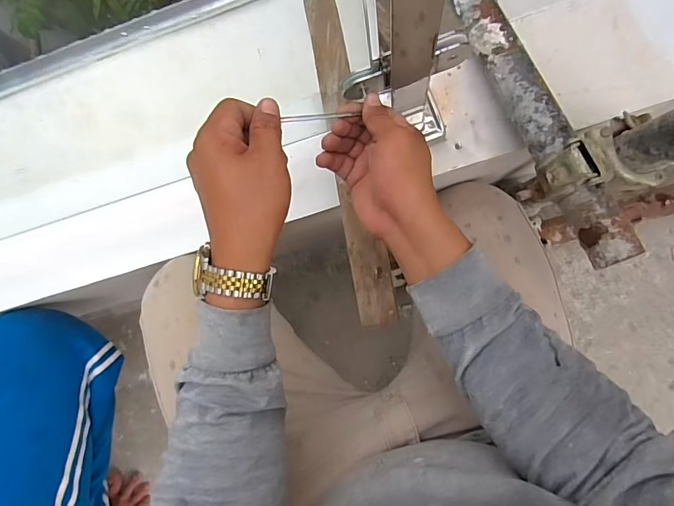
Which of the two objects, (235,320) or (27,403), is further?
(27,403)

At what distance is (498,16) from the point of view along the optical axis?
0.473 meters

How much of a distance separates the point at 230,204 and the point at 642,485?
32.4 cm

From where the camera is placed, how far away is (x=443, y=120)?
20.85 inches

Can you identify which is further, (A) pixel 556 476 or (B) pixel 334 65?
(B) pixel 334 65

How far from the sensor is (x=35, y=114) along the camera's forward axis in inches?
41.69

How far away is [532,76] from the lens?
1.504ft

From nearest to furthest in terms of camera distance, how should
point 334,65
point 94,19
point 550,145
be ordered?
point 550,145, point 334,65, point 94,19

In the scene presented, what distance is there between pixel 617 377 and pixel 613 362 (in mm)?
28

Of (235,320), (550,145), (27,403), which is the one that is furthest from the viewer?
(27,403)

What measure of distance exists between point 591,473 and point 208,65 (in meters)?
1.024

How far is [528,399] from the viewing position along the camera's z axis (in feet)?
1.056

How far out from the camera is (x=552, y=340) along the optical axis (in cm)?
33.2

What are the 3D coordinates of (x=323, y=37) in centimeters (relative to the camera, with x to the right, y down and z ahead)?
(-1.6, -25.9, 49.5)

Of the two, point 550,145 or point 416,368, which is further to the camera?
point 416,368

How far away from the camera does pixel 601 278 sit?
0.773 m

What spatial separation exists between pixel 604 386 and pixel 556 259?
0.507 meters

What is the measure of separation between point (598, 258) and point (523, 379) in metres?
0.183

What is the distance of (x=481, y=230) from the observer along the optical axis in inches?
22.01

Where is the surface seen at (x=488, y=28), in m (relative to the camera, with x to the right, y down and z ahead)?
(0.173, -0.258, 0.474)

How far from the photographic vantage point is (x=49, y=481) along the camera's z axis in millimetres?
570

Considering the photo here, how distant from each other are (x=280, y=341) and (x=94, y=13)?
2.058 meters

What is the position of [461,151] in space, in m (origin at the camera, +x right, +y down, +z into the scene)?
(0.154, -0.126, 0.520)
